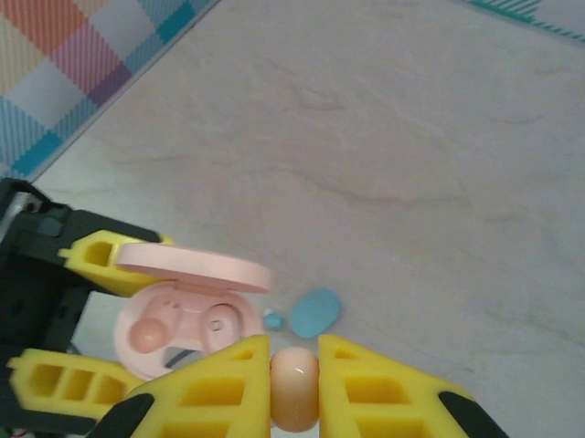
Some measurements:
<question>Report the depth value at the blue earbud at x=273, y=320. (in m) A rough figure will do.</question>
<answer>0.40 m or so.</answer>
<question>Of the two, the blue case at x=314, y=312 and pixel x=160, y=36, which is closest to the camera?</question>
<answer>The blue case at x=314, y=312 is nearer the lens.</answer>
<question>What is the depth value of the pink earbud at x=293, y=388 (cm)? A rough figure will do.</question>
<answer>It's roughly 8 cm from the lens.</answer>
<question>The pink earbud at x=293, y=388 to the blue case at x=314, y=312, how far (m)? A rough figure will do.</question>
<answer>Somewhere around 0.31 m.</answer>
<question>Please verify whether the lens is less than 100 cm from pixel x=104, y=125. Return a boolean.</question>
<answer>True</answer>
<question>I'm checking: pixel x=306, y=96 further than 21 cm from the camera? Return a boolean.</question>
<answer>True</answer>
